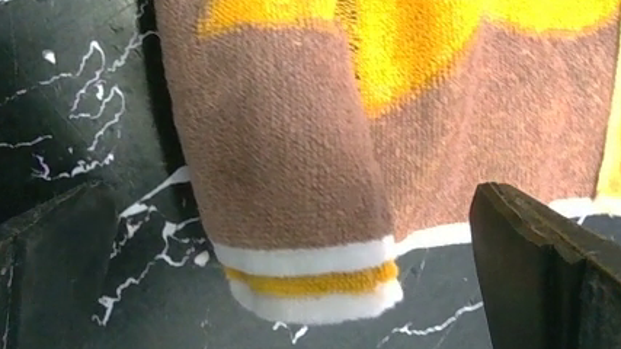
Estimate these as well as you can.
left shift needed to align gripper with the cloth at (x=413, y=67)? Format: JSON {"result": false}
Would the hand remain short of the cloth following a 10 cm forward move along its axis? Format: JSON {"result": false}
